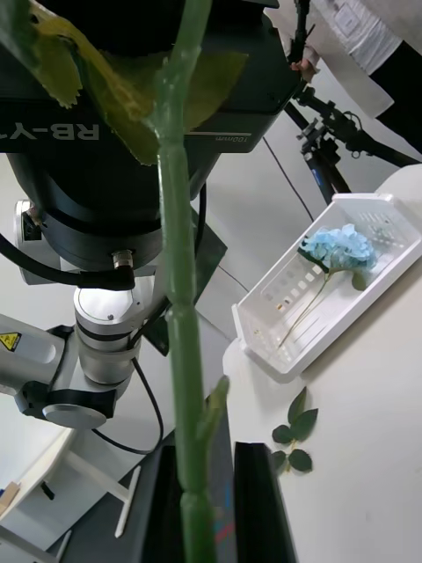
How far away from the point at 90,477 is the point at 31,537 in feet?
3.789

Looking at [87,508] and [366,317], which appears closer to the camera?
[366,317]

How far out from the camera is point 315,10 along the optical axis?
1.248 metres

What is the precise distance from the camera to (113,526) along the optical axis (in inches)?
101.90

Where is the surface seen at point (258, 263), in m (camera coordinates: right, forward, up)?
(0.359, 2.382, 0.132)

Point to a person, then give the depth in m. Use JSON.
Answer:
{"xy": [387, 44], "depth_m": 1.182}

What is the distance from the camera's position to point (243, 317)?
0.805 metres

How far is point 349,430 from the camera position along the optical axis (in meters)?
0.460

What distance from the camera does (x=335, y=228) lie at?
2.603 ft

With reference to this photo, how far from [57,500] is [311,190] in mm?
3350

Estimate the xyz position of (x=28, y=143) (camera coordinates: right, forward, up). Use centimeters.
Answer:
(-5.5, 10.6, 4.3)

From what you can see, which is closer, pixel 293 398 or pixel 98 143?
pixel 98 143

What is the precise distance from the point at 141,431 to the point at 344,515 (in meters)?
2.739

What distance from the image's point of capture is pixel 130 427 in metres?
2.834

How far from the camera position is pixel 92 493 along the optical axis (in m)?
3.058

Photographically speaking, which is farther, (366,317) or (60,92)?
(366,317)

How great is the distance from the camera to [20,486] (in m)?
2.775

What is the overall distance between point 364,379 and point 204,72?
510 mm
